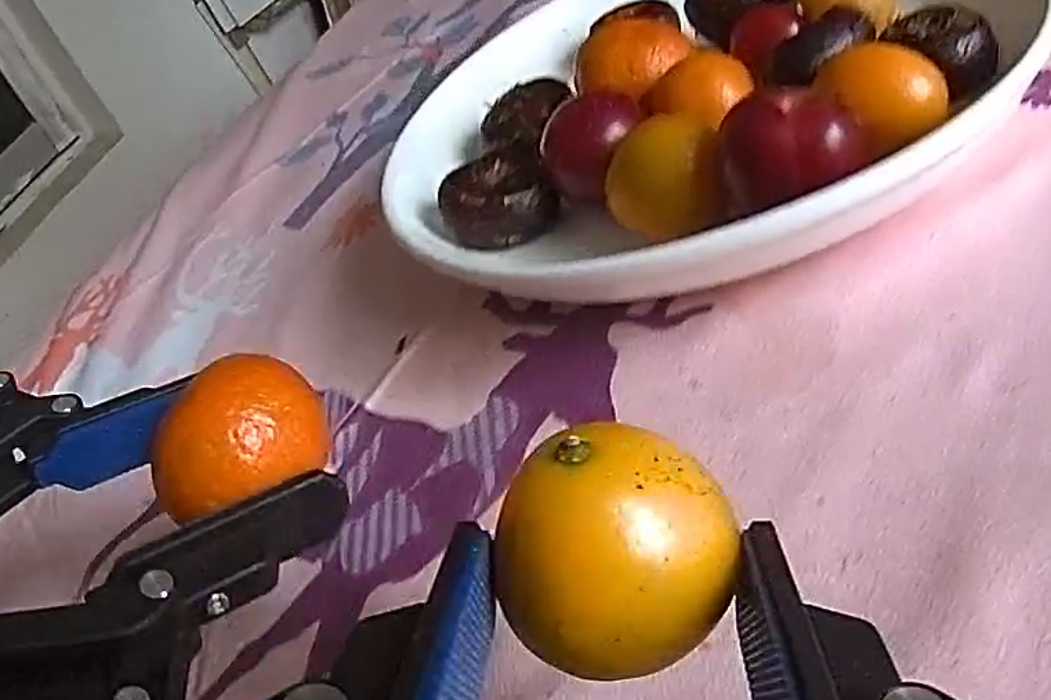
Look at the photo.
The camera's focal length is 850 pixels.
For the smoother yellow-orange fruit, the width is 3.4 centimetres.
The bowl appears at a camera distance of 20.0 centimetres.
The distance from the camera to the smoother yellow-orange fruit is 10.8 centimetres.
